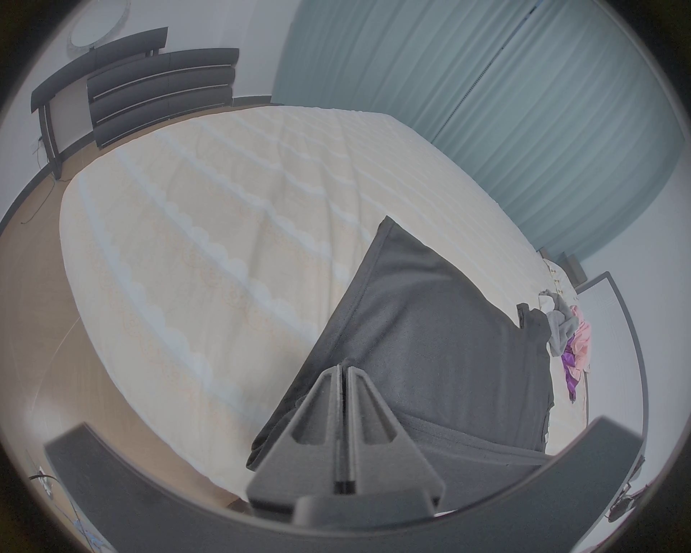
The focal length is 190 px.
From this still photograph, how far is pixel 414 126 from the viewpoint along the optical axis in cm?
112.1

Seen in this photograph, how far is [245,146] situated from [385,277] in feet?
1.01

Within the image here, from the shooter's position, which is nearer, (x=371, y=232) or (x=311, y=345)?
(x=311, y=345)

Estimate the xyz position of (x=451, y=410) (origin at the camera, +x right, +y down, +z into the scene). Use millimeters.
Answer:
(118, 150, 163)

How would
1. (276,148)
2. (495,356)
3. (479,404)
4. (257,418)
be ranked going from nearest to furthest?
(257,418), (479,404), (495,356), (276,148)

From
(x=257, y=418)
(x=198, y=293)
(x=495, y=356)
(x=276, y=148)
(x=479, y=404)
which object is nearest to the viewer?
(x=257, y=418)

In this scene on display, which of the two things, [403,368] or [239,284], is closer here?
[239,284]

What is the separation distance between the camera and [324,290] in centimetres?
18.0

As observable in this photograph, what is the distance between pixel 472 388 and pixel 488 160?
5.120 feet

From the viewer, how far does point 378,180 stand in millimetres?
341

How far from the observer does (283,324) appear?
0.490 feet

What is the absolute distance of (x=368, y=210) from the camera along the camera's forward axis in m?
0.28

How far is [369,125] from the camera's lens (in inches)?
23.19

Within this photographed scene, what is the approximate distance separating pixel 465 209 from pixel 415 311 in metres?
0.48

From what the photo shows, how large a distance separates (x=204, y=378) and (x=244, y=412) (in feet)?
0.12

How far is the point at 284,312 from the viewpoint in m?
0.15

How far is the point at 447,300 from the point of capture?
241 millimetres

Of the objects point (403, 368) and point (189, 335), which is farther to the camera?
point (403, 368)

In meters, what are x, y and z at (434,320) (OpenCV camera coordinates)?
(0.111, 0.055, 0.215)

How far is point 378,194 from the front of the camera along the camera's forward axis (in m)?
0.31

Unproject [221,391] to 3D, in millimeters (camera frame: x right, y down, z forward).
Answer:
(-88, 82, 105)

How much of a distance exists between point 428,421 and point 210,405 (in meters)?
0.19

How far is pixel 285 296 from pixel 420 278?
0.567 ft
